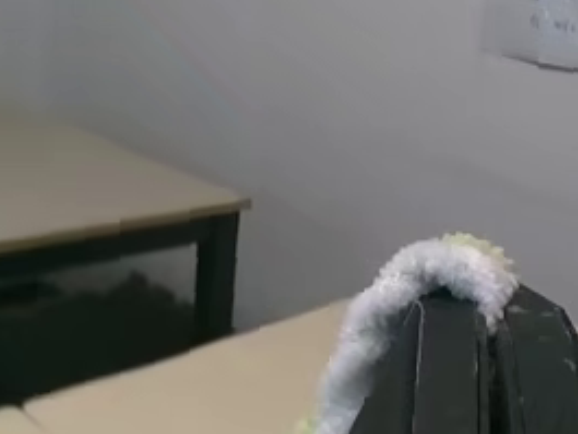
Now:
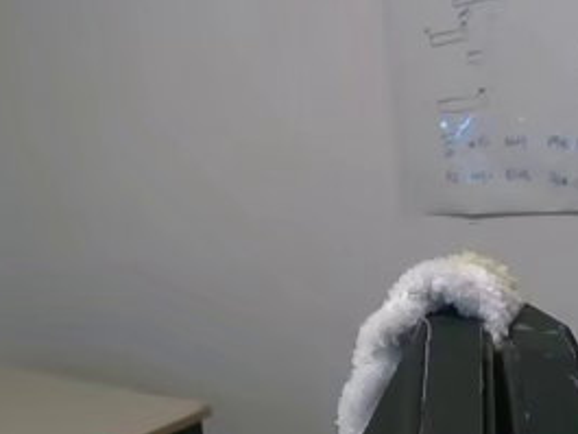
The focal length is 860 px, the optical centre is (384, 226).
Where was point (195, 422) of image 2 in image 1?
[233, 210]
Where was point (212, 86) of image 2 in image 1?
out of view
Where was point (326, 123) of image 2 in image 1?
out of view
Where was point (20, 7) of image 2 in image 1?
out of view
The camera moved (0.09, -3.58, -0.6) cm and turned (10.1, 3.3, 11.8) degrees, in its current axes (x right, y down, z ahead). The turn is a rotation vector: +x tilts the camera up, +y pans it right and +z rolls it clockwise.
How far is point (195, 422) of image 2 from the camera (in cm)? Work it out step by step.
Match in image 1: (233, 210)
Lens distortion: small
Without the rotation = (233, 210) rotated by (-10.1, -3.3, -11.8) degrees = (195, 400)
Disparity in y = 400 − 422 = -22 px
Pixels from centre = 400 − 226 = 174 px
Depth = (focal length × move down − pixels from centre × move ahead) / disparity = (860 × (-3.58) − 174 × (-0.6)) / (-22) = (-3078.8 − (-104.4)) / (-22) = -2974.4 / (-22) = 135.2 cm
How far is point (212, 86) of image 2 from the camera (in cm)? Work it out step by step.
Match in image 1: out of view, so can't triangulate
Estimated depth ≈ 167.0 cm
